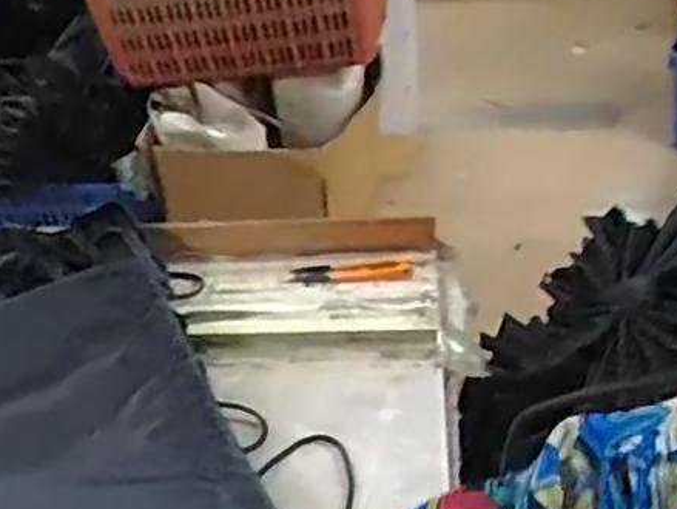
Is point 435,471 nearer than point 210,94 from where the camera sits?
Yes

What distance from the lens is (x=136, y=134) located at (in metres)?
1.691

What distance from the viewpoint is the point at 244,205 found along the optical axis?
1640 mm

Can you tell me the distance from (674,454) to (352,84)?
136.4cm

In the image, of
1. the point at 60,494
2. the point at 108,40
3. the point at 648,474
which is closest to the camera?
the point at 648,474

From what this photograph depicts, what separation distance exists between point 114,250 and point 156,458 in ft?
0.822

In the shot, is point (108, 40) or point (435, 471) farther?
point (108, 40)

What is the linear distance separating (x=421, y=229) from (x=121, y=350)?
0.276 m

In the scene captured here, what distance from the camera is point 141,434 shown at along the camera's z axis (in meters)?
0.586

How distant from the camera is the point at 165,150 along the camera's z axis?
1.575 m

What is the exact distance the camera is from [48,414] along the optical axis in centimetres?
59.4

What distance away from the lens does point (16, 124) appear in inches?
63.91

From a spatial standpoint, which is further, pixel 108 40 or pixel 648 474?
pixel 108 40

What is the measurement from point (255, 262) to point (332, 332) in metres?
0.113

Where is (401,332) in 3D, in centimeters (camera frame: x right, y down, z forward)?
(4.8, 5.9, 69.0)

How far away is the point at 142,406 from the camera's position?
0.599 metres

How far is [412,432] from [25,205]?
122.1 cm

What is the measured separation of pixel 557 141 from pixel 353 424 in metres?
1.925

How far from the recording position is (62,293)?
64.0cm

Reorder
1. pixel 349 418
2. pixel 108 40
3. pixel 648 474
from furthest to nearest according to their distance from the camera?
1. pixel 108 40
2. pixel 349 418
3. pixel 648 474

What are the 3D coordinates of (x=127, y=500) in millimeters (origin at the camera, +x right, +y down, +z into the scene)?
(-127, 148, 544)

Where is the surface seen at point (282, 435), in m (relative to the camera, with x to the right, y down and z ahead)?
(-0.038, 0.123, 0.614)

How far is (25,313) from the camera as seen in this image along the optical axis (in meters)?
0.629
